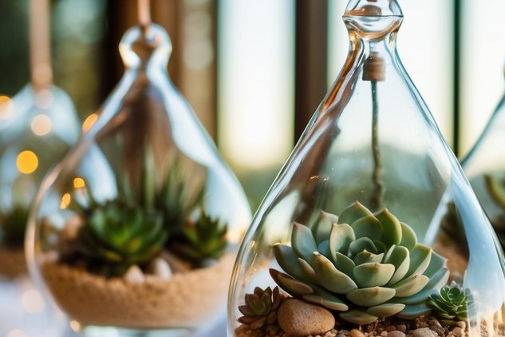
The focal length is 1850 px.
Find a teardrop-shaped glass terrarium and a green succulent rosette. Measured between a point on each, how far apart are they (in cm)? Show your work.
Teardrop-shaped glass terrarium: at (372, 267), depth ≈ 78.7 cm
Green succulent rosette: at (360, 266), depth ≈ 78.9 cm
Gap across the image ≈ 0.5 cm
Depth gap = 78.9 − 78.7 = 0.2 cm
Total distance = √(gap across the image² + depth gap²) = √(0.5² + 0.2²) = 0.5 cm
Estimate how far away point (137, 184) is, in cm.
108.5
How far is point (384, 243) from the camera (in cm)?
79.6
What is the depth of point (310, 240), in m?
0.804
